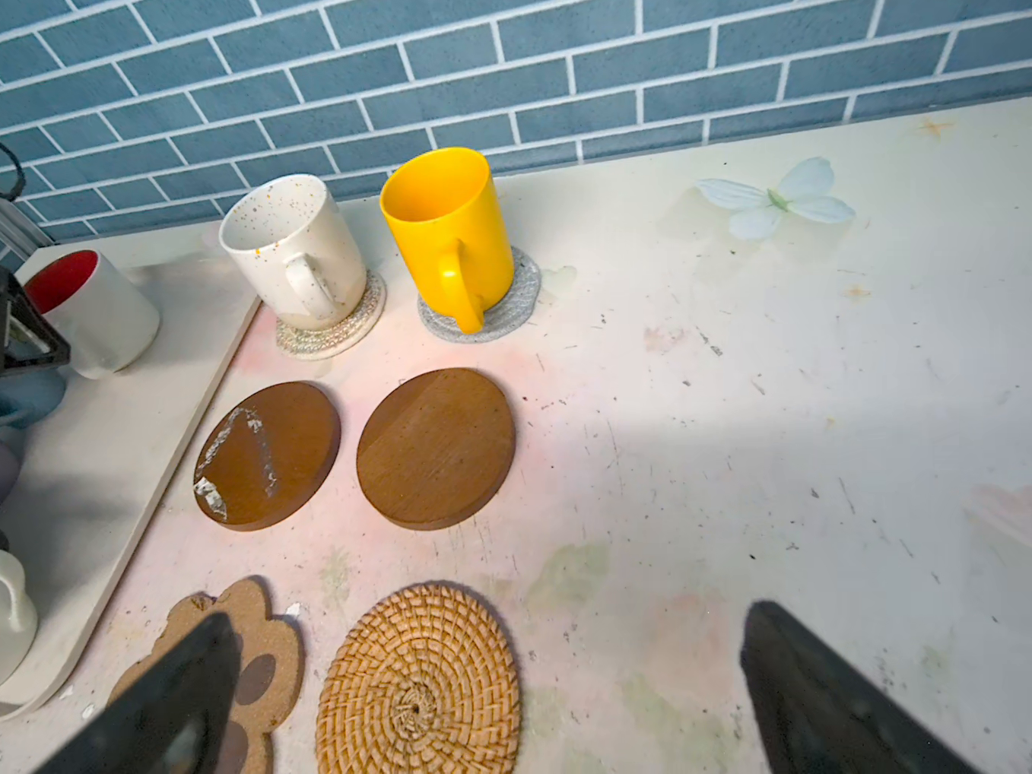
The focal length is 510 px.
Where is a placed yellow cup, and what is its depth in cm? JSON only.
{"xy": [450, 225], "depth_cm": 33.9}
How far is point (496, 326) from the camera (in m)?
0.401
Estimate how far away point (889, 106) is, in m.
0.477
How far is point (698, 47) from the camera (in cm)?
45.9
